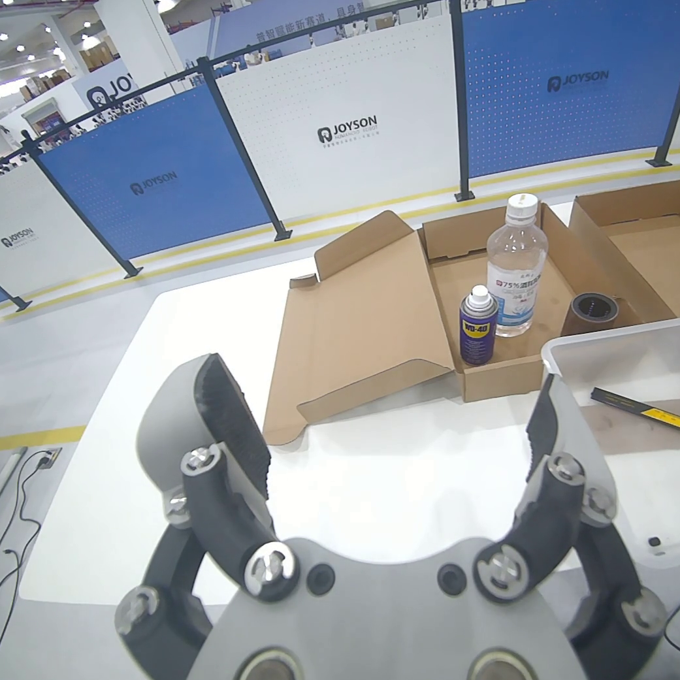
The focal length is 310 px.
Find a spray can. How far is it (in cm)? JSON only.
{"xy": [477, 315], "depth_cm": 35.5}
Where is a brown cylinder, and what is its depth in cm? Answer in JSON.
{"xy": [590, 312], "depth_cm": 37.5}
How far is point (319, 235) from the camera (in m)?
2.392
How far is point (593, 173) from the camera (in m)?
2.161
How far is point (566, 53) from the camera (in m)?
1.721
